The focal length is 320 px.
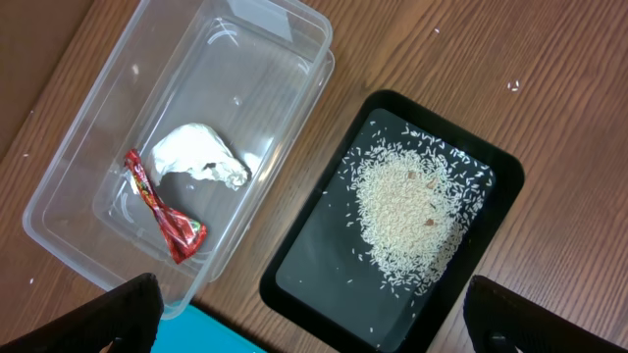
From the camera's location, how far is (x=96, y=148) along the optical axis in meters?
0.34

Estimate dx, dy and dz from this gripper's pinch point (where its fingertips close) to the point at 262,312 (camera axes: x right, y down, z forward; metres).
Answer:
(-0.059, 0.132, 0.290)

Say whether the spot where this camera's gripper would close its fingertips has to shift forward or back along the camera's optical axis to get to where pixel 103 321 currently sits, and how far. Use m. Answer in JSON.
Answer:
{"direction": "back", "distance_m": 0.025}

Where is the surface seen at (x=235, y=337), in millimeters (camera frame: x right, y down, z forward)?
(-91, 196, 381)

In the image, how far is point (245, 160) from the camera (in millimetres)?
390

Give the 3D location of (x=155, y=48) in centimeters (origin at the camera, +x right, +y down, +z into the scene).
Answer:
(-17.3, -14.1, 35.1)

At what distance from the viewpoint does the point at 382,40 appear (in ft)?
1.26

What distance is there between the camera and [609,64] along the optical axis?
362 mm

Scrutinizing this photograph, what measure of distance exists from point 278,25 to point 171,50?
0.14 meters

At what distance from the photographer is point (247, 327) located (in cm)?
38.6

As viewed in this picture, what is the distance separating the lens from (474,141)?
0.36 m

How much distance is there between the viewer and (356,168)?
0.38 m

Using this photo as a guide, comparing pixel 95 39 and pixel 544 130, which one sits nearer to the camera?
pixel 544 130

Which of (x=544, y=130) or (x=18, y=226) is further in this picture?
(x=18, y=226)

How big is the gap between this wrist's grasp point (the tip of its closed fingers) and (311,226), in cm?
28.9

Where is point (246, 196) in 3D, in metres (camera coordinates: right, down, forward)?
(-0.072, 0.024, 0.358)

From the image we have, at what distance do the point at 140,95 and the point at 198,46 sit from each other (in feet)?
0.31

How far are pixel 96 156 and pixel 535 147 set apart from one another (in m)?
0.50

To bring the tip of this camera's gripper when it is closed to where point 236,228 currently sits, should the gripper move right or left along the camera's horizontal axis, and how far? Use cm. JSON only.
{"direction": "left", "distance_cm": 8.9}

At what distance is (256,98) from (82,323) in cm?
35.0

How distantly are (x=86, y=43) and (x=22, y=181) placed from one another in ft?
0.67

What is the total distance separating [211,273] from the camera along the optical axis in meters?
0.38

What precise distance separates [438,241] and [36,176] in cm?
52.0

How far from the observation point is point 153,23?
324mm

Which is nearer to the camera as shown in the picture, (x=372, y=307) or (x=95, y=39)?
(x=372, y=307)
